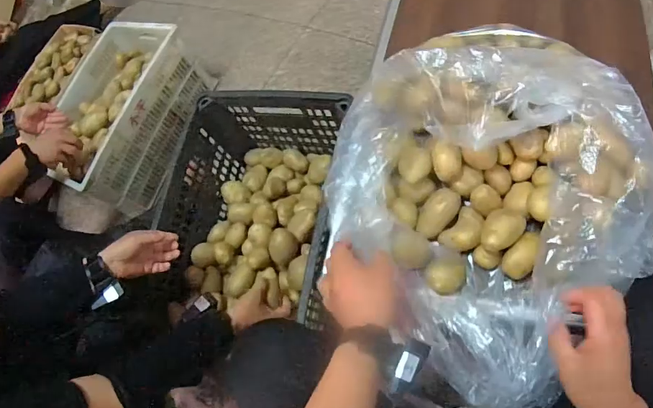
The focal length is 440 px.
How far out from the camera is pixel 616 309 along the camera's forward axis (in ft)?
1.168

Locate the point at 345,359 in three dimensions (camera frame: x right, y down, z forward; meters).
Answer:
(0.018, 0.167, 0.454)

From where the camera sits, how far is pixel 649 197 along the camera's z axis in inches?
19.14

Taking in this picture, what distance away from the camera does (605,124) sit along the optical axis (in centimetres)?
58.5

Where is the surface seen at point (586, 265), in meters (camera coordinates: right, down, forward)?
(0.316, 0.070, 0.469)

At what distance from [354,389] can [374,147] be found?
0.334 metres

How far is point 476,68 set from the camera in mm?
525

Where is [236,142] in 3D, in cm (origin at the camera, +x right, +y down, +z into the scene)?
(-21.6, -14.8, 104.3)

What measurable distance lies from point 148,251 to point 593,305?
685 mm

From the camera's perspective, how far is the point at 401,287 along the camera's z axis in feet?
1.973

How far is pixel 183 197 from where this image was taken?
0.887 metres

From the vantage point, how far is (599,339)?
0.341 m

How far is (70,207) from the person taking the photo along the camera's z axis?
1.234m

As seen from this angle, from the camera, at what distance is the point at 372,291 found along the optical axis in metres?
0.507
